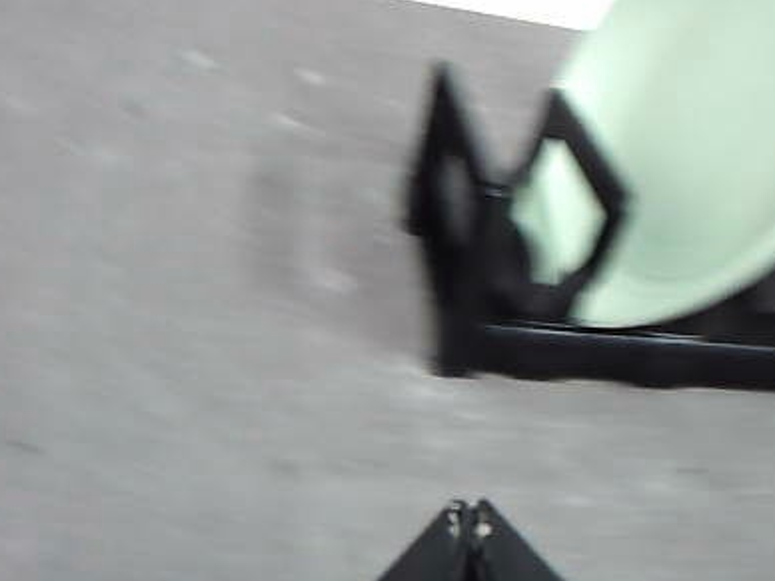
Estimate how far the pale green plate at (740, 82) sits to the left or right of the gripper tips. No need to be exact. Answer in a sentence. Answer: Compared with the fingertips, the pale green plate sits off to the side by 11 cm right.
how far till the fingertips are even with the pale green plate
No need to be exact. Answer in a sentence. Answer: Only counting the approach direction, the pale green plate is forward of the fingertip plane by 27 cm.
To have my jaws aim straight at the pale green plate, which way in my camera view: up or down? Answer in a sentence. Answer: To face the pale green plate head-on, the arm should shift in its camera frame up.
